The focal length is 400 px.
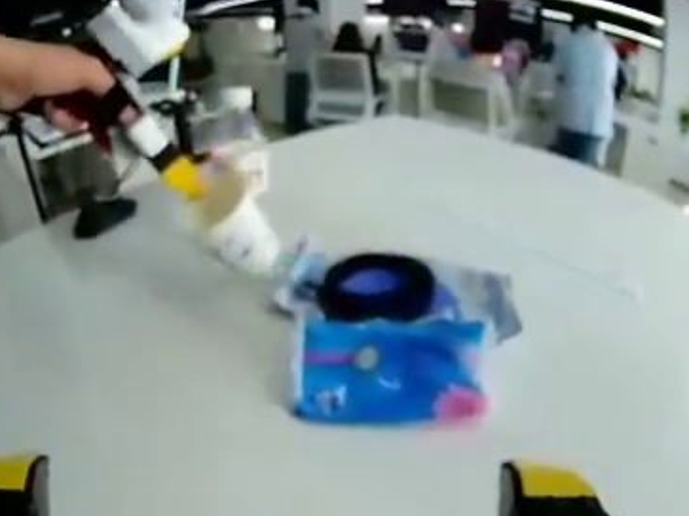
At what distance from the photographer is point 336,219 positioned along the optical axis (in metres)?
0.515

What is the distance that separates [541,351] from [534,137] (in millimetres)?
2857

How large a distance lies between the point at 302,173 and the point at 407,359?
462 millimetres

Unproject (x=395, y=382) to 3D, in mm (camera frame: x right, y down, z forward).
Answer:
(37, 83, 264)

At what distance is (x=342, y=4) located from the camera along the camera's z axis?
429.3 centimetres

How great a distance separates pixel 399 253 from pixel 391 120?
2.490 feet

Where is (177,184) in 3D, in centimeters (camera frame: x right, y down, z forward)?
(-13.2, -6.1, 30.1)

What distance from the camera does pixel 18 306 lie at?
33.0cm

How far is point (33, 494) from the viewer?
2.36 inches

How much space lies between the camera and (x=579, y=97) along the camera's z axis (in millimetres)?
2094

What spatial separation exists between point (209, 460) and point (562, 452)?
0.784 feet

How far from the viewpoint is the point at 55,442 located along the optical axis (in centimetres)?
20.3

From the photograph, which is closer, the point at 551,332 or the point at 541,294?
the point at 551,332

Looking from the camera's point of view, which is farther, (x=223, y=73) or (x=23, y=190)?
(x=223, y=73)

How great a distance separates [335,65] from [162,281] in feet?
8.646

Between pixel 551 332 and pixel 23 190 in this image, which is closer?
pixel 551 332

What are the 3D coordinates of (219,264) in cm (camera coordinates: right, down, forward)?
(-13.2, 0.6, 41.3)

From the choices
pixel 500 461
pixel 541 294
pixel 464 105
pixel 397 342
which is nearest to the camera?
pixel 500 461

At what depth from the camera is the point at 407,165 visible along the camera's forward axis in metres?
0.724

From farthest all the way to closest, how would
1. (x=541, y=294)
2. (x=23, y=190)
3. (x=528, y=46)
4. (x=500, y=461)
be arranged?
(x=528, y=46) > (x=23, y=190) > (x=541, y=294) > (x=500, y=461)

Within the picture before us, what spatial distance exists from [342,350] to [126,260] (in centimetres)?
29.2

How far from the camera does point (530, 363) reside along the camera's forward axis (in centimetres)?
30.4

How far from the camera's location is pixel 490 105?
2133 mm
